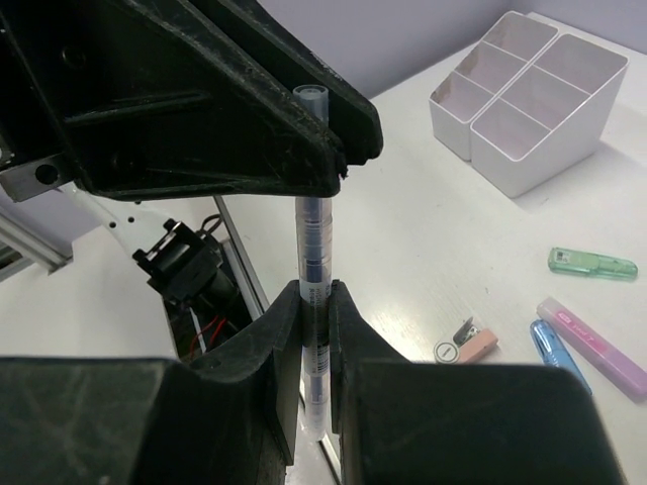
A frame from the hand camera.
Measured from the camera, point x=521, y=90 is 51.6 cm away.
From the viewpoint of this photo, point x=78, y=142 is 11.3 cm away.
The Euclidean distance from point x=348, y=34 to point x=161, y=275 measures 52.7 cm.
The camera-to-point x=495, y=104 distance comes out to 52.0 cm.
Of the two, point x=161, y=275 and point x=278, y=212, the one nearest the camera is point x=161, y=275.
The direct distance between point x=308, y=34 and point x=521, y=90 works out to 35.6 cm.
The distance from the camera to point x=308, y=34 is 66.4 cm.
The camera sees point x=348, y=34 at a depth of 69.6 cm.
